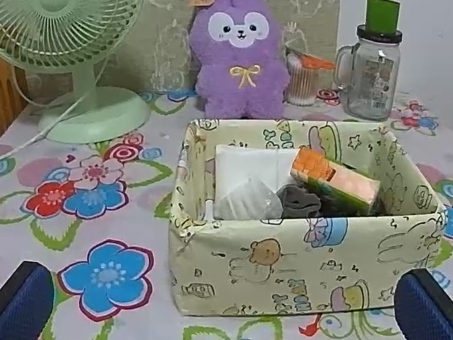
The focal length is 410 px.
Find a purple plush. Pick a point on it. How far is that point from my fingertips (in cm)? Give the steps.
Where the fingertips would meet: pixel (220, 255), depth: about 13.1 cm
Purple plush: pixel (240, 61), depth: about 58.9 cm
Forward = object depth - fingertip depth = 58.9 - 13.1 = 45.8 cm
Right of the fingertips: about 2.8 cm
Down from the fingertips: about -16.0 cm
Total distance = sqrt(forward^2 + right^2 + down^2) = sqrt(45.8^2 + 2.8^2 + (-16.0)^2) = 48.6 cm
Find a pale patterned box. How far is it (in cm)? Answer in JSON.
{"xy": [303, 262], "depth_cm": 26.7}
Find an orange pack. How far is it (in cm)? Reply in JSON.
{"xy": [334, 182], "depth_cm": 31.7}
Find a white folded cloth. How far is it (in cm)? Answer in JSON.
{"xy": [250, 164], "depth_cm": 37.6}
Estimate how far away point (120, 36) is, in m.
0.50
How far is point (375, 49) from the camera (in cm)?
58.4
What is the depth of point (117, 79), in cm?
71.4
